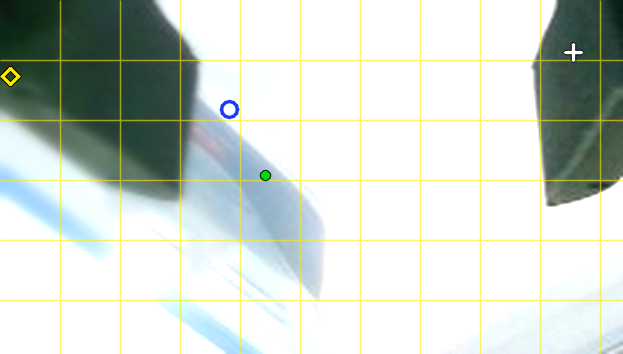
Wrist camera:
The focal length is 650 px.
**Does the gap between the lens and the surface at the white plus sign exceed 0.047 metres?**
yes

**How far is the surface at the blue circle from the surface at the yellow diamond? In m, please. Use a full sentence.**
The real-world distance between the surface at the blue circle and the surface at the yellow diamond is approximately 0.099 metres.

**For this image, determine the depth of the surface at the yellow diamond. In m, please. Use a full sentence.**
In camera coordinates, the surface at the yellow diamond has a depth of 0.079 metres.

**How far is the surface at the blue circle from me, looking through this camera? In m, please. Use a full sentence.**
The distance between the lens and the surface at the blue circle is 0.177 metres.

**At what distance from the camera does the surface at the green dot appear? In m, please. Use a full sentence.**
From where the picture was taken, the surface at the green dot is about 0.177 metres away.

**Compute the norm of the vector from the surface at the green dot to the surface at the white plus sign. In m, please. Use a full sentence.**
As the crow flies, the surface at the green dot to the surface at the white plus sign is 0.105 metres.

